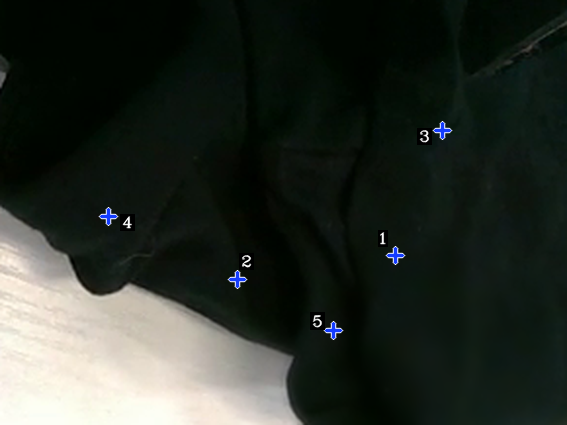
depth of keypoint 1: 136 millimetres
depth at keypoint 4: 119 millimetres
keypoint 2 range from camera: 135 millimetres
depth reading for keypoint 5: 131 millimetres
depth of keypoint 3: 144 millimetres
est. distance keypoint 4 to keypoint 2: 27 millimetres
